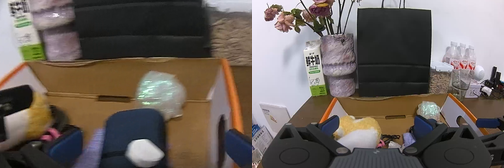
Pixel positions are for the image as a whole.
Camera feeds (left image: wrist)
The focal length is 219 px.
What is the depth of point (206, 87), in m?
0.294
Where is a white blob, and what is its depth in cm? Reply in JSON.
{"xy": [134, 149], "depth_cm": 18.5}
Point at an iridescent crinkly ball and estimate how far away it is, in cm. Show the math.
Location: (160, 92)
Opposite edges: (136, 88), (185, 101)
Size in pixels = √((185 - 136)² + (101 - 88)²) = 51 px
True size ≈ 6.1 cm
Depth = focal length × true size / size in pixels = 219 × 6.1 / 51 = 26.2 cm
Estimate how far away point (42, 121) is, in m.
0.237
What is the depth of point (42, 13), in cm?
41.0
